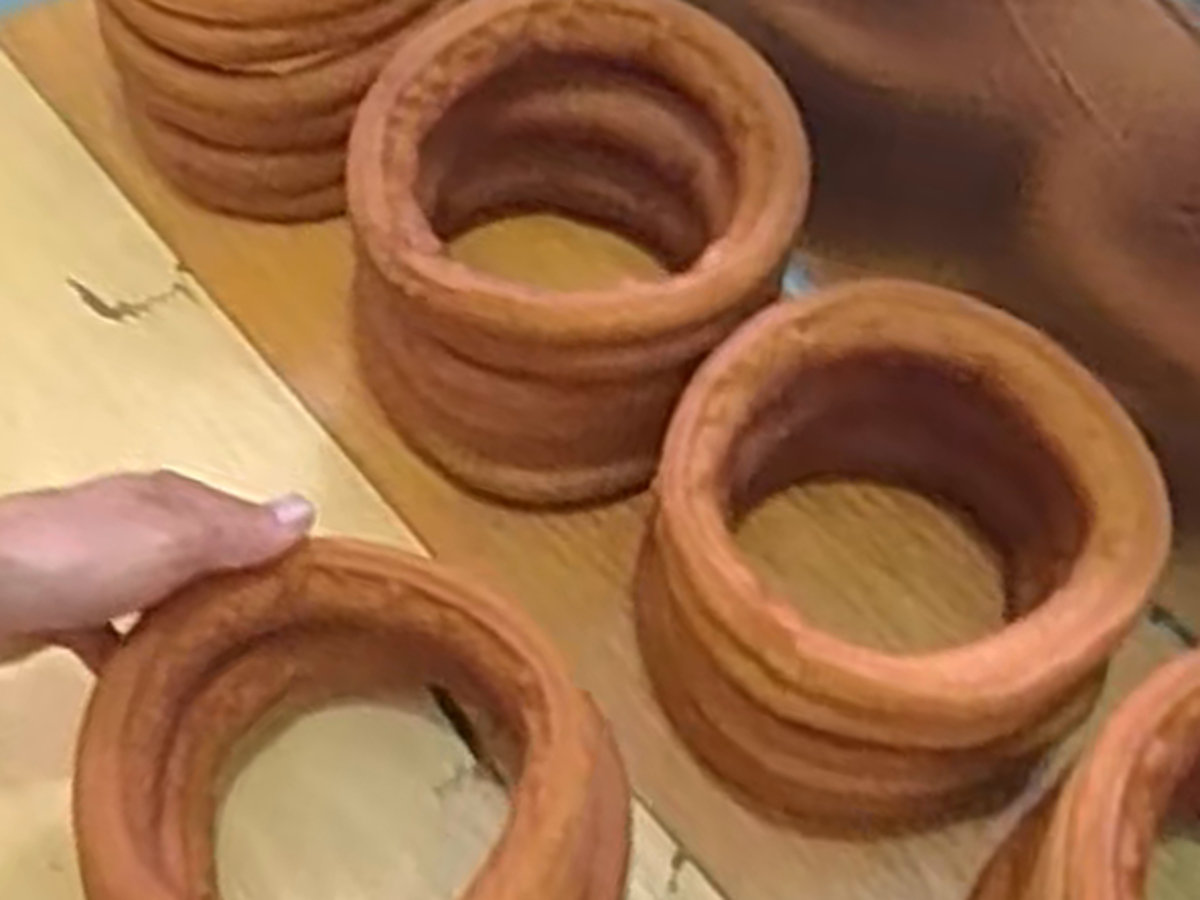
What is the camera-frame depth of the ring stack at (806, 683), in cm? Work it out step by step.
Edges: (900, 279), (900, 835)
Real size across the line of sight ≈ 23.2 cm
Size in pixels = 835 − 279 = 556 px
Focal length ≈ 1540 px
Depth = focal length × real size ÷ size in pixels = 1540 × 23.2 ÷ 556 = 64.3 cm
